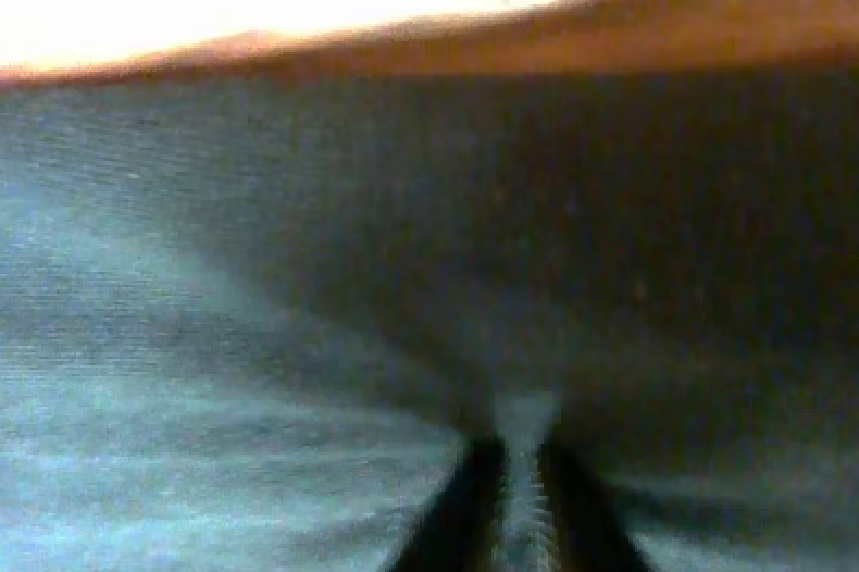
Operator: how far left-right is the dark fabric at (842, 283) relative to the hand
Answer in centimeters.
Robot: 3.5 cm right.
